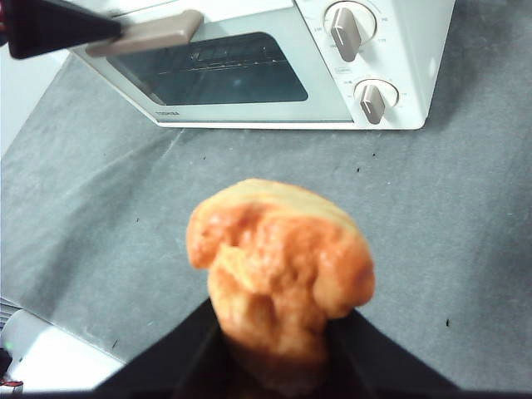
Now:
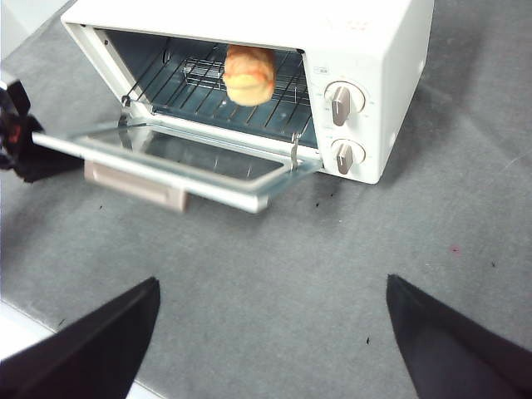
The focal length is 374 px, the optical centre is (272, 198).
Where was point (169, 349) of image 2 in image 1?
hidden
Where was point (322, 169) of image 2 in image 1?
[353, 125]
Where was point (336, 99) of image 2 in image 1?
[335, 25]
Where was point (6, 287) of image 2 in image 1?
[64, 315]
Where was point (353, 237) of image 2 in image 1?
[408, 198]
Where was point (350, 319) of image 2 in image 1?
[420, 299]
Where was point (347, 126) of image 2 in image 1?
[365, 61]
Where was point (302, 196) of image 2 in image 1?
[340, 164]
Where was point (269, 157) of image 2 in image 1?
[293, 128]
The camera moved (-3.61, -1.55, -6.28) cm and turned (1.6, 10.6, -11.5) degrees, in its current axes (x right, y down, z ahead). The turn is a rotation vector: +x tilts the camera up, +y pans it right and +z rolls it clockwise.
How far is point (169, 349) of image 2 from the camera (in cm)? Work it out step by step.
Match in image 1: hidden, so can't triangulate
Estimated depth ≈ 40.2 cm
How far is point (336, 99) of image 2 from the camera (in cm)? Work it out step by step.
Match in image 1: (335, 25)
Lens distortion: small
Corrected for the turn = (335, 25) rotated by (-1.6, -10.6, 11.5) degrees = (296, 50)
Shift in y = 50 − 99 = -49 px
Pixels from centre = 50 − 198 = -148 px
Depth = (focal length × move down − pixels from centre × move ahead) / shift = (374 × (-1.55) − (-148) × (-6.28)) / (-49) = (-579.7 − 929.44) / (-49) = -1509.14 / (-49) = 30.8 cm
